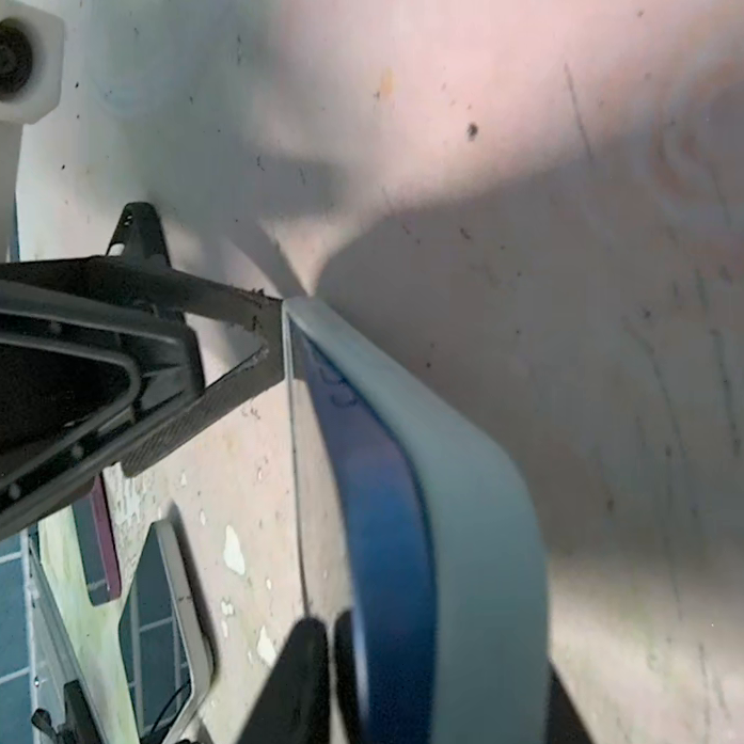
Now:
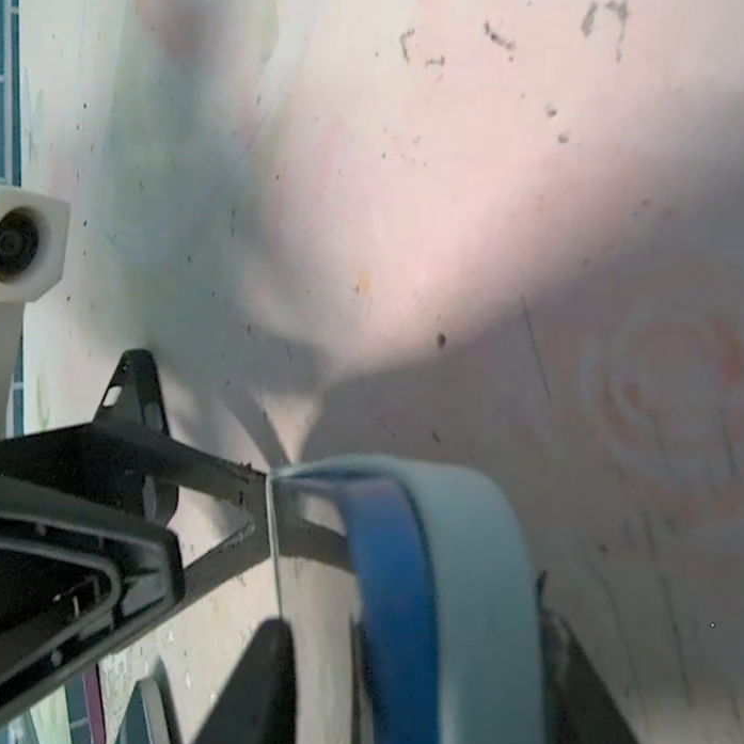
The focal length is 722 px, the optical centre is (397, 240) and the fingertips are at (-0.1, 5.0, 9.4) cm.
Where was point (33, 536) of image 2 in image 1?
[47, 334]
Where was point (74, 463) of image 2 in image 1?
[83, 291]
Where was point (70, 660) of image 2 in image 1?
[92, 453]
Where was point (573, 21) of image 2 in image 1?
out of view
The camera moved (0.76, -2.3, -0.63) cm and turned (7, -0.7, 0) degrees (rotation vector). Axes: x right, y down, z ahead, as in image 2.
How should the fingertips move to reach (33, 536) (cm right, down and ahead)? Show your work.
In image 1: (47, 334)
Lens distortion: small, but non-square pixels can throw off triangulation
Depth ≈ 14.6 cm
Right of the camera ≈ -7.4 cm
Down from the camera ≈ 5.6 cm
From the fingertips = (right, down, depth) - fingertips = (-7.4, 5.6, 14.6) - (-0.1, 5.0, 9.4) = (-7.3, 0.6, 5.2) cm
Would the fingertips close on that exact spot? no
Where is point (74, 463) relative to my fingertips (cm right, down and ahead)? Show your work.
In image 1: (83, 291)
Lens distortion: small, but non-square pixels can throw off triangulation
Depth ≈ 20.8 cm
Right of the camera ≈ -9.4 cm
Down from the camera ≈ 6.0 cm
From the fingertips = (right, down, depth) - fingertips = (-9.4, 6.0, 20.8) - (-0.1, 5.0, 9.4) = (-9.3, 1.0, 11.4) cm
Would the fingertips close on that exact spot? no
